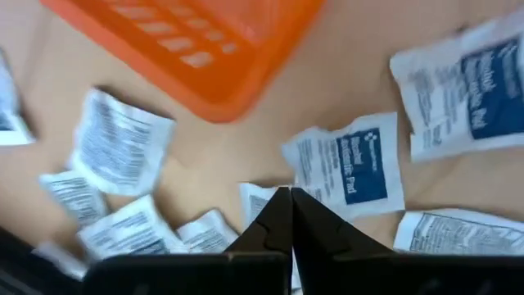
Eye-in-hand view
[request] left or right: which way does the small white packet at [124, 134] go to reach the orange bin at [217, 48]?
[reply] right
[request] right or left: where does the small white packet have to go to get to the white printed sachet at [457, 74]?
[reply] right
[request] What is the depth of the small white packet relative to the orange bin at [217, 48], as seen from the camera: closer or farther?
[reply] farther
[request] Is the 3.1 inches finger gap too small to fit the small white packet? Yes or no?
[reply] no
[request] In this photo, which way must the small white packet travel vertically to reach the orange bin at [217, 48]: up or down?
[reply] up
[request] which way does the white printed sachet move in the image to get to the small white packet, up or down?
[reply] down
